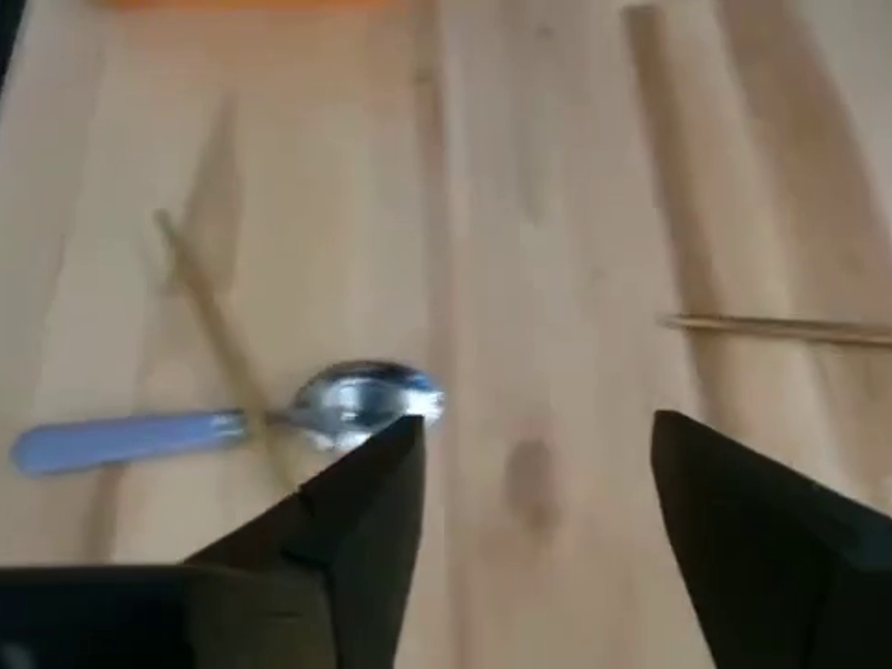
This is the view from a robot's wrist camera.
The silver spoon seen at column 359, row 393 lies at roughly 224 millimetres from the camera.
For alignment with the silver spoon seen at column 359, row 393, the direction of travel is left.
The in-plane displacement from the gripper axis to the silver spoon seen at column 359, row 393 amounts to 57 millimetres left and 43 millimetres down.
